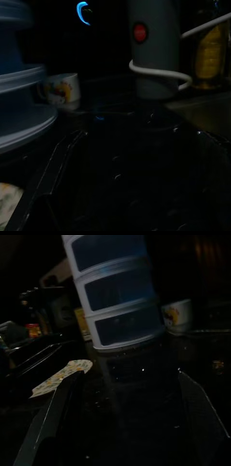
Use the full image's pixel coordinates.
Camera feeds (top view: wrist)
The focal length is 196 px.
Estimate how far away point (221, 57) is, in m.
0.49
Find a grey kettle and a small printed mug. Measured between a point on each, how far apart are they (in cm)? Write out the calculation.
Grey kettle: pixel (153, 48), depth: about 41.8 cm
Small printed mug: pixel (62, 90), depth: about 42.9 cm
Gap in the image plane: about 21.8 cm
Depth gap = 42.9 - 41.8 = 1.1 cm
Total distance = sqrt(gap in the image plane^2 + depth gap^2) = sqrt(21.8^2 + 1.1^2) = 21.8 cm
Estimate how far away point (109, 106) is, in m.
0.46
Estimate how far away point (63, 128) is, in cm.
36.8
